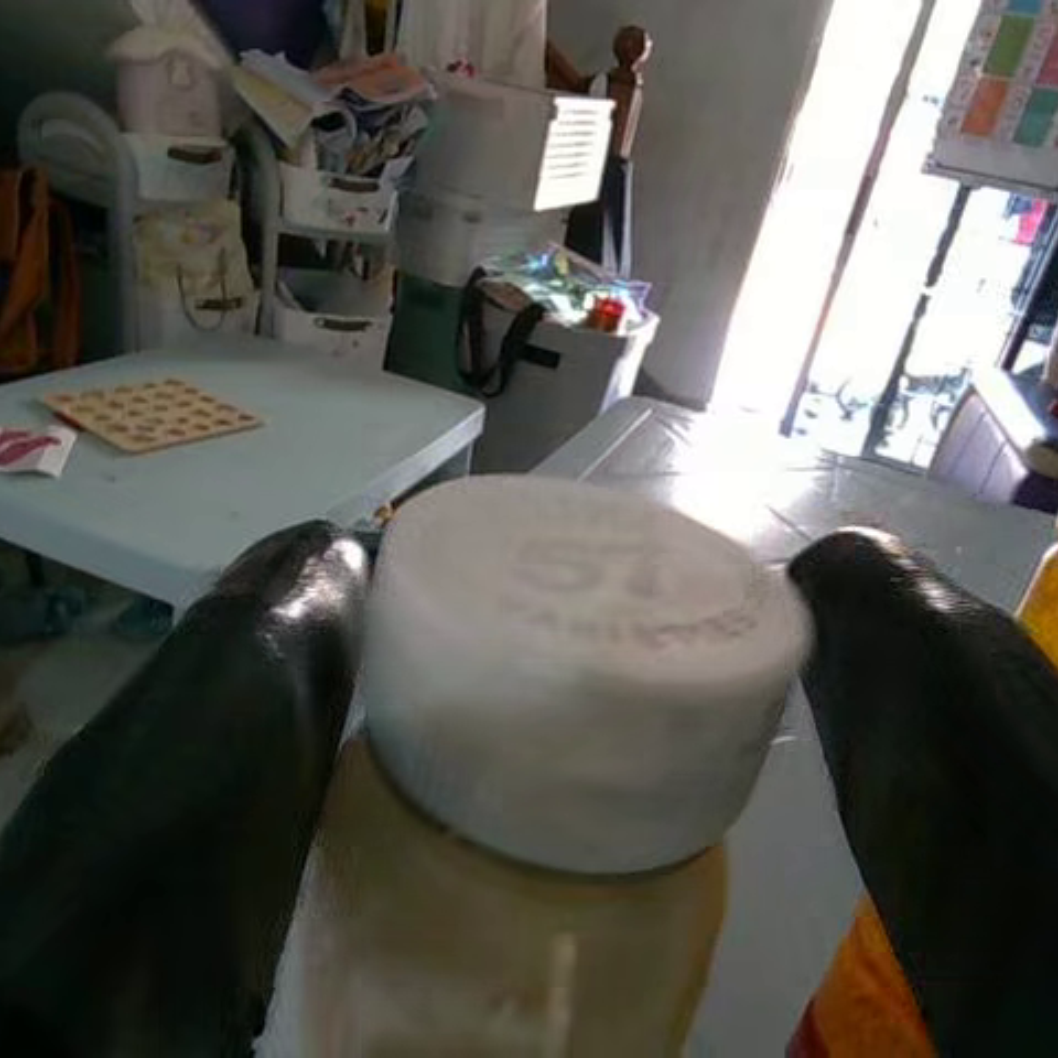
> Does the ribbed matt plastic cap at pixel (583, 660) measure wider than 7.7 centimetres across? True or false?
false
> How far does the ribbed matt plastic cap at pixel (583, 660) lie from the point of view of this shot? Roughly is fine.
roughly 7 centimetres
